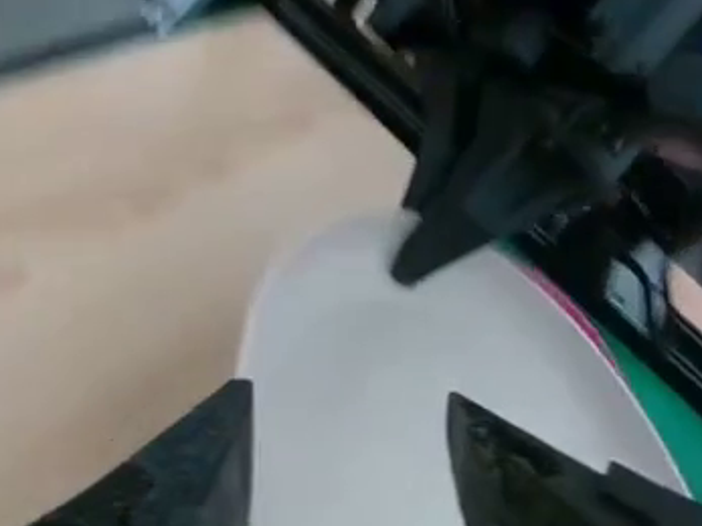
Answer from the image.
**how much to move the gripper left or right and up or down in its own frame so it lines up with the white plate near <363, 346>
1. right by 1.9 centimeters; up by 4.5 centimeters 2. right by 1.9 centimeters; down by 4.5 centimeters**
2

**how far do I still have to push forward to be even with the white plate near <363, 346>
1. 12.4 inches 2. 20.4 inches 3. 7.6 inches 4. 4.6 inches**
4

